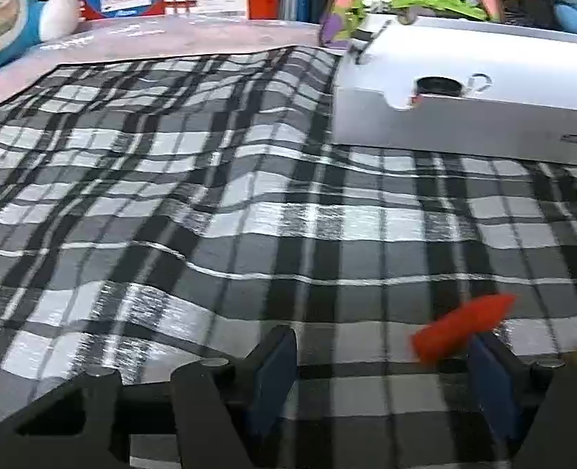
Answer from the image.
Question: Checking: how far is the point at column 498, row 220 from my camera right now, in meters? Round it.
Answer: It's about 0.23 meters away.

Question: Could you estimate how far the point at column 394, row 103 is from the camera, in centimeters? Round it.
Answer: Depth: 27 centimeters.

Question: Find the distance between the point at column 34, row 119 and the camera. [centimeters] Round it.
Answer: 33 centimeters, roughly.

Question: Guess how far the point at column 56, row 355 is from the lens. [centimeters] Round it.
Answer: Estimated at 17 centimeters.

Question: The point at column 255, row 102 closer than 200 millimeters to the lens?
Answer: no

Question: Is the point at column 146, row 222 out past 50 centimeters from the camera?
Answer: no

